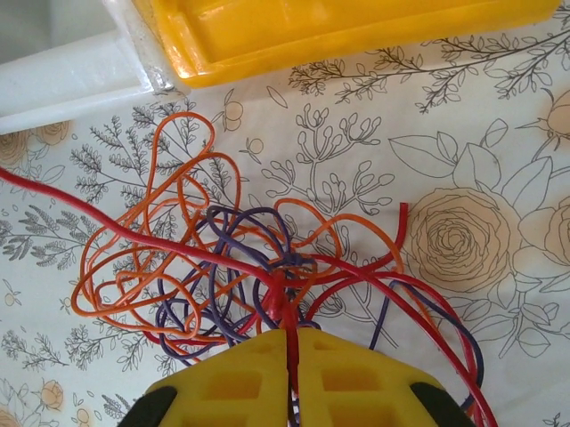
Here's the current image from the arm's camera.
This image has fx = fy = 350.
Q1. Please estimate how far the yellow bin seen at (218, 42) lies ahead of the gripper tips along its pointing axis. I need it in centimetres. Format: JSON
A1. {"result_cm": 5.9}

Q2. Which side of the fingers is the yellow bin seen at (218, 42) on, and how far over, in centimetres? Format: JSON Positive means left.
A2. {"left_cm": 2.4}

